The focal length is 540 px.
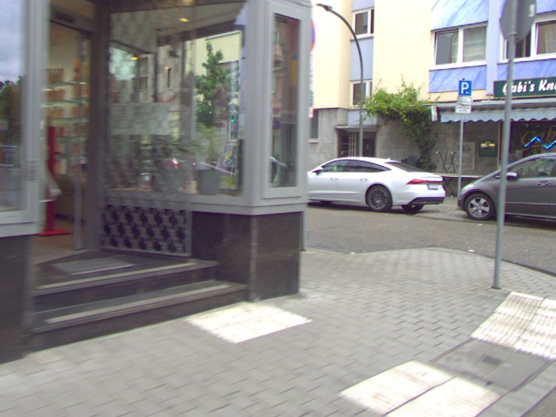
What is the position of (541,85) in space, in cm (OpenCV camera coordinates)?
(735, -340, 1650)

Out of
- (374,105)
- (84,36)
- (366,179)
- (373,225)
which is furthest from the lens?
(374,105)

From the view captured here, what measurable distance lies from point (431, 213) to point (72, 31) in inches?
432

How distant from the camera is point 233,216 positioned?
4.92 meters

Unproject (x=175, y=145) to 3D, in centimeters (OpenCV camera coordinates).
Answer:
(-107, -63, 553)

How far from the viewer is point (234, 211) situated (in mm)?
4916

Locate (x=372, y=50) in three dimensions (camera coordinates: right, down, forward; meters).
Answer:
(3.76, -6.21, 22.40)

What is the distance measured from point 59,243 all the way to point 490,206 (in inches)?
407

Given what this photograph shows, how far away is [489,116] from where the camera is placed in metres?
17.5

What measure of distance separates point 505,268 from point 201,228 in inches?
243

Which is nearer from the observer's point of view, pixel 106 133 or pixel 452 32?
pixel 106 133

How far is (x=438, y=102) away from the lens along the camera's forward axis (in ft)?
64.2

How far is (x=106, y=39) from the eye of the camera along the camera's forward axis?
5.02 m

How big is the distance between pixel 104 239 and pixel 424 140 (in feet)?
54.4

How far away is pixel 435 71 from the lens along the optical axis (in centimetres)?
1985

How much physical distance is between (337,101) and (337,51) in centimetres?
199

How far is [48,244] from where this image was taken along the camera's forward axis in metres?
5.67

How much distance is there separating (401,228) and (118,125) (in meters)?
7.49

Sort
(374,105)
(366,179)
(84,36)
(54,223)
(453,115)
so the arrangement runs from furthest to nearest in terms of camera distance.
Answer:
(374,105), (453,115), (366,179), (54,223), (84,36)

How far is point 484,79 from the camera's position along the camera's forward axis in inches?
739

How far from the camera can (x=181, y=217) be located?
5.10 metres

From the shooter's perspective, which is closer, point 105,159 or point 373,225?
point 105,159

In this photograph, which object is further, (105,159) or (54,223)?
(54,223)
